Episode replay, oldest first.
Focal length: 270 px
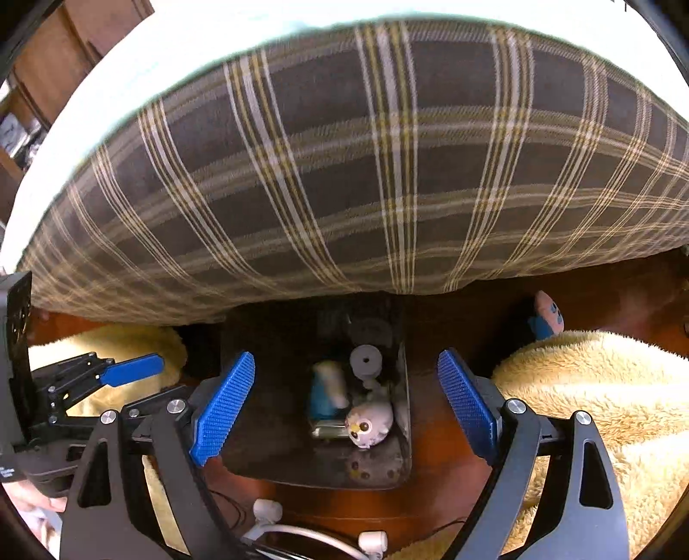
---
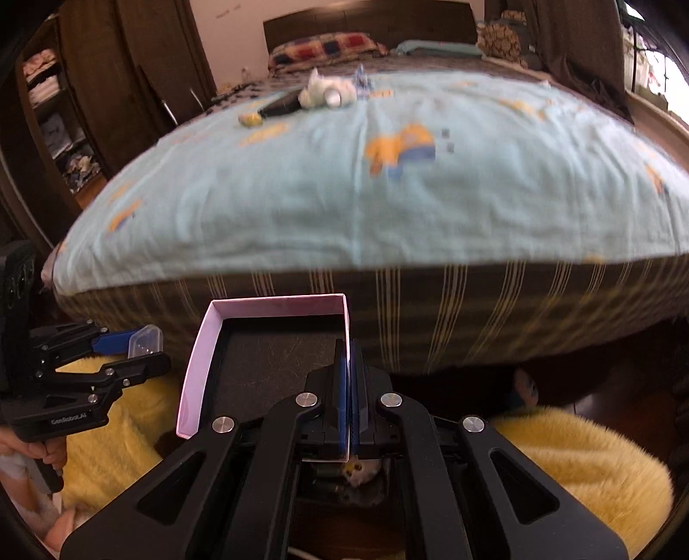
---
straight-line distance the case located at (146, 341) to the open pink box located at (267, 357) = 5.0 in
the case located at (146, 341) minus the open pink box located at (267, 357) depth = 1.6 in
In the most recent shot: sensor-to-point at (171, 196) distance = 7.9 in
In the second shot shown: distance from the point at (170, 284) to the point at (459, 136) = 9.6 in
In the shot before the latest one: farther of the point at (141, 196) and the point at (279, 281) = the point at (279, 281)
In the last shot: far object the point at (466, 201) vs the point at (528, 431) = the point at (528, 431)
